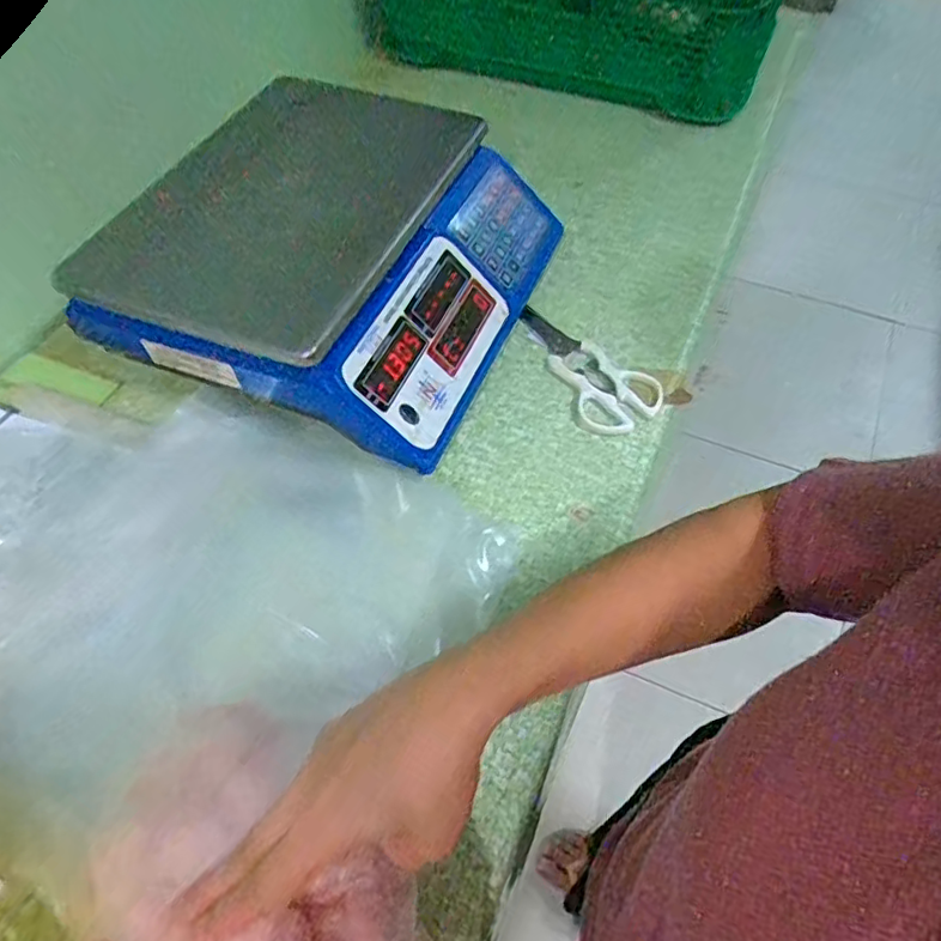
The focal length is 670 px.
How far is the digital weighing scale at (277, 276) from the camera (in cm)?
61.4
